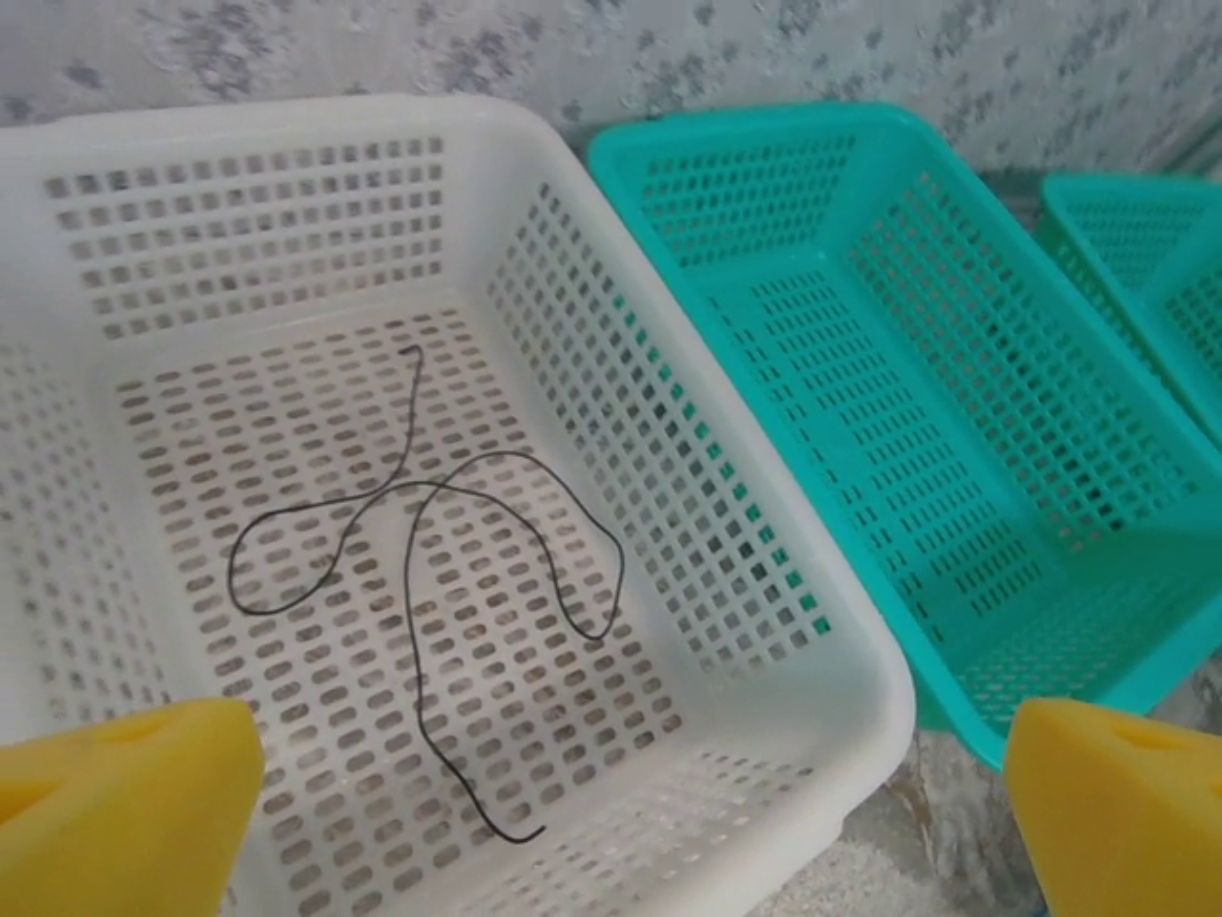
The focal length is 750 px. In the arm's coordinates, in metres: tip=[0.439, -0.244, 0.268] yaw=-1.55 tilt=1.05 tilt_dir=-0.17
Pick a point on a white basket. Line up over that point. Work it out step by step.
White basket: pixel (841, 652)
Spot straight below the gripper: (442, 872)
Error right in the image ~ 0.133 m
Error up in the image ~ 0.072 m
Image right, in the arm's axes = (cos(yaw), sin(yaw)) = (cos(-1.55), sin(-1.55)) = (0.021, -1.000)
Image up, in the arm's axes = (-sin(yaw), cos(yaw)) = (1.000, 0.021)
Move = error right * image right + error up * image up = 0.133 * (0.021, -1.000) + 0.072 * (1.000, 0.021) = (0.075, -0.131) m
Target = tip + move = (0.439, -0.244) + (0.075, -0.131) = (0.514, -0.375) m
Length of the move = sqrt(0.075**2 + (-0.131)**2) = 0.151 m
Lined up before the move (within 0.02 m)? 0.151 >= 0.02, so no
